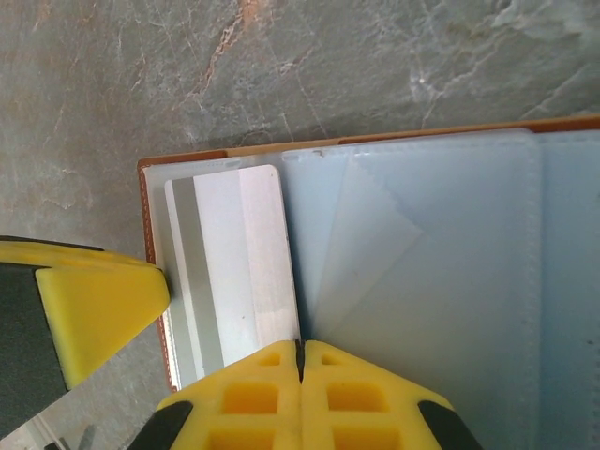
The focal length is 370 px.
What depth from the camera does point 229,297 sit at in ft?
0.37

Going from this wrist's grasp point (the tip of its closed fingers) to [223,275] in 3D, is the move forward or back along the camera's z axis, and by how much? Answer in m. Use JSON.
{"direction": "forward", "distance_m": 0.019}

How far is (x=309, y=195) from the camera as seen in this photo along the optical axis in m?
0.09

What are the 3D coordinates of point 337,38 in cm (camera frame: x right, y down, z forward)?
(0.7, -4.1, 8.2)

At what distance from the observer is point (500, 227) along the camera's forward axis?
0.06 m

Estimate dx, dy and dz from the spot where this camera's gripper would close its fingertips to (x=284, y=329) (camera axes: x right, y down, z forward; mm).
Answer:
(-6, -6, 5)

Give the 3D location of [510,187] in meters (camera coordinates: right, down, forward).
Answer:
(0.035, -0.006, 0.061)

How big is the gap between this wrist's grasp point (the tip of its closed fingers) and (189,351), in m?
0.06

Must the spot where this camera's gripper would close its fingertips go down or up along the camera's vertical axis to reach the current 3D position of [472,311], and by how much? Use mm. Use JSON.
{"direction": "up", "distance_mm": 18}

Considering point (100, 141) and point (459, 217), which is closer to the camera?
point (459, 217)

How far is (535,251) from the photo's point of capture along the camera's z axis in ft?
0.20

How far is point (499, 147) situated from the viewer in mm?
61

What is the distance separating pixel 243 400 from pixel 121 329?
0.06 metres

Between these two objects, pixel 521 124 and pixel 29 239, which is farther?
pixel 29 239

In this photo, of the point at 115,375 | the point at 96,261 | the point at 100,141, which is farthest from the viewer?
the point at 115,375

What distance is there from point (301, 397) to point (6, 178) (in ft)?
1.23

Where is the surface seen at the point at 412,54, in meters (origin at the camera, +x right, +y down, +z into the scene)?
(0.021, -0.033, 0.072)

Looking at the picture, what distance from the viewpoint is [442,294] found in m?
0.07

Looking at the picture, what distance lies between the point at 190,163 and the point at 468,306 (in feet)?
0.29

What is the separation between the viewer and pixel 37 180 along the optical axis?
26.0 centimetres

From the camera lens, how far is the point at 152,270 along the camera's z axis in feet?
0.42

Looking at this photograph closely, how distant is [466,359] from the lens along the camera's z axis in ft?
0.23

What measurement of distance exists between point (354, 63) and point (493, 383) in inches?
2.80

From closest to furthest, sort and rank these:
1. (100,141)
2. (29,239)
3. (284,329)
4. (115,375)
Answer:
(284,329) < (29,239) < (100,141) < (115,375)

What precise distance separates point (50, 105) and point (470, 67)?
0.23m

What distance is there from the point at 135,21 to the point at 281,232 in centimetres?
10.4

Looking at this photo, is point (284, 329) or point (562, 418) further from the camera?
point (284, 329)
